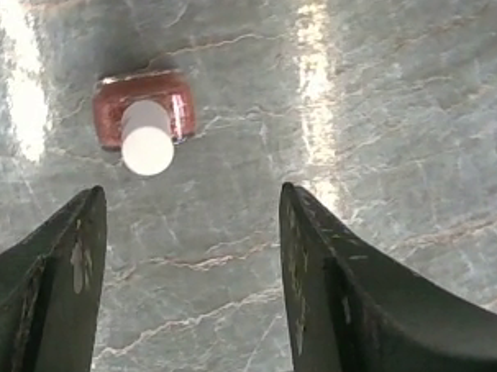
Give the depth of the white cap relative to the camera. (Unit: millimetres)
Answer:
Roughly 191 mm
width check, the white cap vs 30 mm: is it wider
True or false?
Answer:
False
I'd like to know the distance between the small polish bottle near (145,108) and the white cap near (148,149). (Unit: millimetres)
Answer:
Roughly 21 mm
